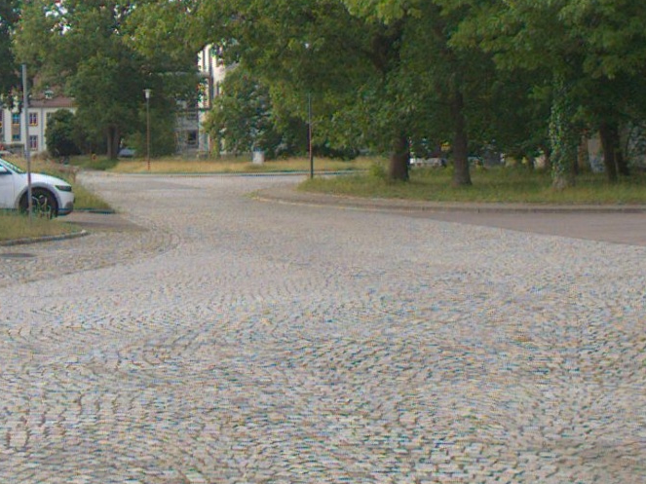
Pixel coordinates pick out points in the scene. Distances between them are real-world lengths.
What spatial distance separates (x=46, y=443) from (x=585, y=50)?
106ft

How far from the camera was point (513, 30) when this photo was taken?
1780 inches

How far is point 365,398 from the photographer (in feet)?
34.2

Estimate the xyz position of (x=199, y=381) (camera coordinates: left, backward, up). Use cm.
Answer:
(85, -1086, -92)

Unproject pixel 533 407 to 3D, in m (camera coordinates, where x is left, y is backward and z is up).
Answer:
(-1.32, -10.32, -1.00)

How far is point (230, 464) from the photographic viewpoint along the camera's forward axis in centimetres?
808

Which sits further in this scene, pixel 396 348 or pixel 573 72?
pixel 573 72

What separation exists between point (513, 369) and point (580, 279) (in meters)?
6.62

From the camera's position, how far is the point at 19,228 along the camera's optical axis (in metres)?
28.1

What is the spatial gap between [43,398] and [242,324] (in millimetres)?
4258

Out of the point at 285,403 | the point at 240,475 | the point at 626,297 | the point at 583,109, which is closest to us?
the point at 240,475

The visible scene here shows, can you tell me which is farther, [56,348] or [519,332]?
[519,332]

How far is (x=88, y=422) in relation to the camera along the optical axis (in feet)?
30.0

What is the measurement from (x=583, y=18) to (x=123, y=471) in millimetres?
32918

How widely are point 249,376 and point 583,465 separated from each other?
10.8 feet

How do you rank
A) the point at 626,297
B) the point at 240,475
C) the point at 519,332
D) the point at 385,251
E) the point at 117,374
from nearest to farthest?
the point at 240,475, the point at 117,374, the point at 519,332, the point at 626,297, the point at 385,251

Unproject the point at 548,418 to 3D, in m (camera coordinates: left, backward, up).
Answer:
(-1.37, -9.98, -1.03)

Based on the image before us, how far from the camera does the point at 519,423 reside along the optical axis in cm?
965

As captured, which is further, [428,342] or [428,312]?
[428,312]

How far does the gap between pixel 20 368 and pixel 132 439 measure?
3.18 meters

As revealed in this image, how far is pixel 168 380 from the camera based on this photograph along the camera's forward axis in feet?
35.7

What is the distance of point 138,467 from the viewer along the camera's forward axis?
788 centimetres

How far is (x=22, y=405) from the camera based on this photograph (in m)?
9.77
